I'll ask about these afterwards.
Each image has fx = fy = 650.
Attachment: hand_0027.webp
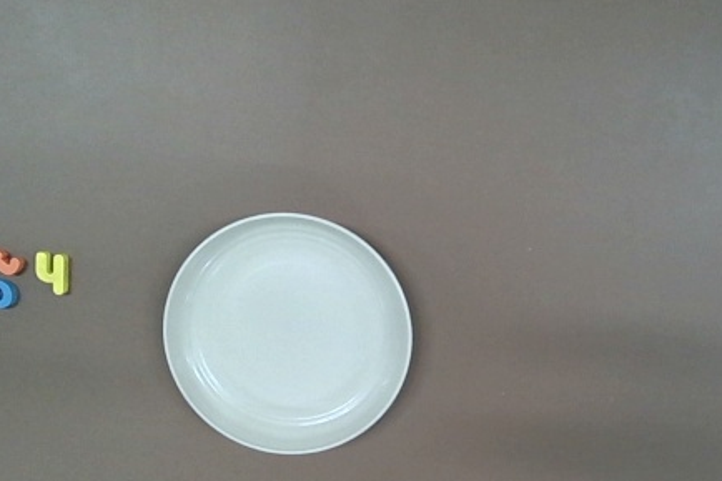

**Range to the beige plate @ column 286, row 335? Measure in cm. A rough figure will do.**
53 cm.

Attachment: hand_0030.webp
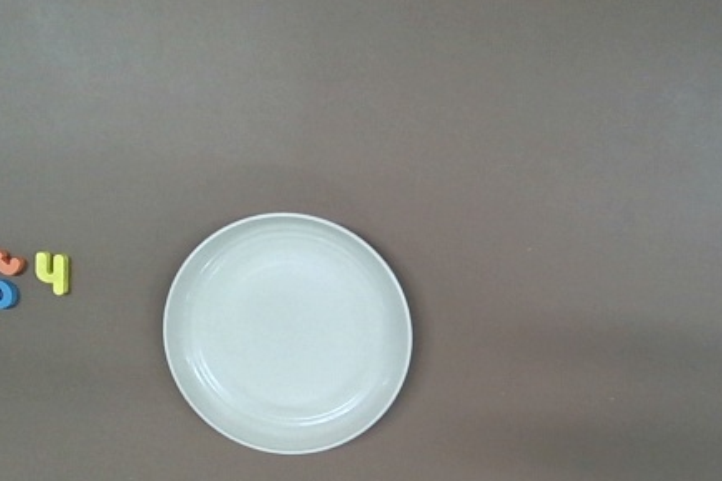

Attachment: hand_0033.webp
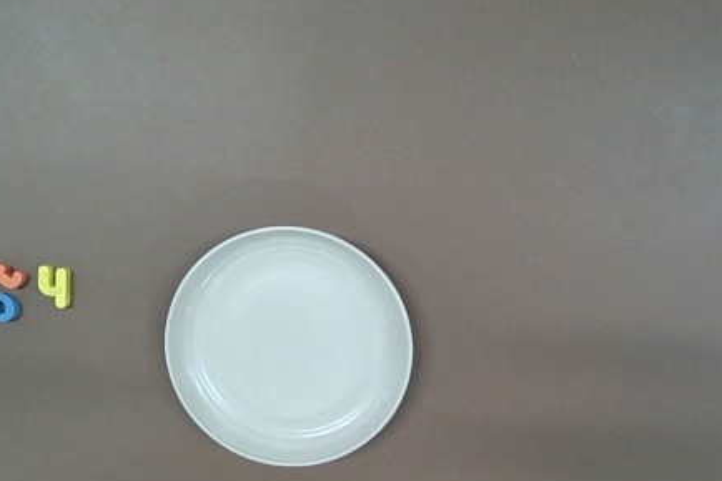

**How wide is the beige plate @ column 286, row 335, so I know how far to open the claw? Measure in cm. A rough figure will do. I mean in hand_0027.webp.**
20 cm.

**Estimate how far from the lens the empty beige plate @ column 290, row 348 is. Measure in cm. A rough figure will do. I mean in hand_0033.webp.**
54 cm.

